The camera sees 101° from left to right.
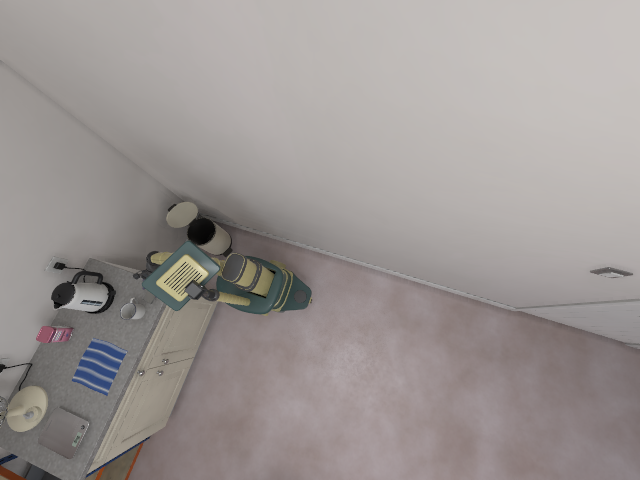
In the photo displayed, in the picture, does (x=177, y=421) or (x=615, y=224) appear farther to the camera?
(x=177, y=421)

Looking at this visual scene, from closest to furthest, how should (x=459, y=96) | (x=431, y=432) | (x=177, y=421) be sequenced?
(x=459, y=96)
(x=431, y=432)
(x=177, y=421)

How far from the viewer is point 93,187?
1.515 metres

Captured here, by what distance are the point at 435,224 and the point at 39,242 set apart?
6.404ft

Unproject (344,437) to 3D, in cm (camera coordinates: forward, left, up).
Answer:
(198.0, -18.5, -148.8)

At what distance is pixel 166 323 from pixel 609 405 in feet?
10.362

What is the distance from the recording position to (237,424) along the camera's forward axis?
2.055 metres

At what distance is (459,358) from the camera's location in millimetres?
2082

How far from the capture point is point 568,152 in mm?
616

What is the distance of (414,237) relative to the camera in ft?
4.576

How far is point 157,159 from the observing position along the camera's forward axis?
5.003 ft

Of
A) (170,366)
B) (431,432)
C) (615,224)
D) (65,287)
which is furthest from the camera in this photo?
(431,432)

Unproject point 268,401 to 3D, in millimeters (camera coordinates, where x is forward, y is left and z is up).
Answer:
(2086, 409, -1282)

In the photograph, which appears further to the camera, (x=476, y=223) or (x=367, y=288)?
(x=367, y=288)

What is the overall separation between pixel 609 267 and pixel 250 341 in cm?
223.2

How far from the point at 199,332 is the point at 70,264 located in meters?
0.937

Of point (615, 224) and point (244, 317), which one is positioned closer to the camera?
point (615, 224)

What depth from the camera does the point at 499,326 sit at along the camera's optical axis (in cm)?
212.9

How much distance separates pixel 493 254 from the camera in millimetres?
1279

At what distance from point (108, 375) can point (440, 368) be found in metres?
2.199

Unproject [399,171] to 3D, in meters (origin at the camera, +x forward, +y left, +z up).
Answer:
(0.894, -0.270, 0.233)

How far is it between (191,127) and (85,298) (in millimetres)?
1083

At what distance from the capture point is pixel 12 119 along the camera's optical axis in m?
1.118
